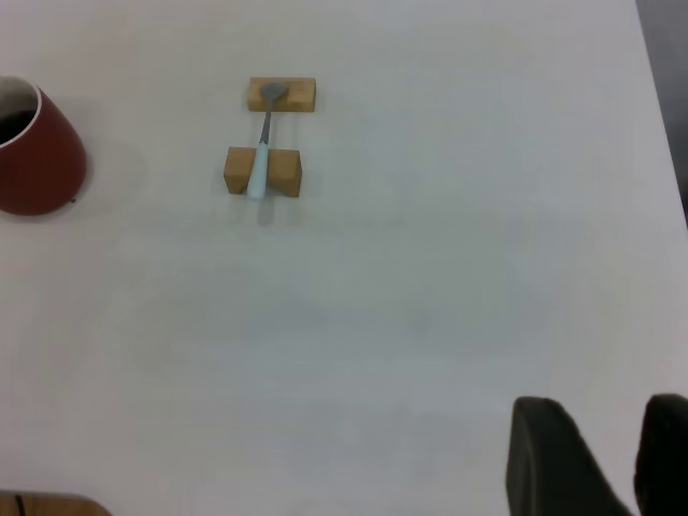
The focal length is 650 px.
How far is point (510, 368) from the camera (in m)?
0.49
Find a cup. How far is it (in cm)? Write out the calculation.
Location: (38, 151)
Opposite edges: (43, 92), (43, 214)
Size in the image = 214 − 92 = 122 px
Actual size ≈ 10.4 cm
Depth = focal length × actual size ÷ size in the image = 650 × 10.4 ÷ 122 = 55.4 cm
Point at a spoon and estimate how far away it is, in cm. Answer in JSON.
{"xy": [261, 151], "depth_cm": 54.8}
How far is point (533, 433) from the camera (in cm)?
10.5
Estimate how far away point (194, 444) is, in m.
0.47
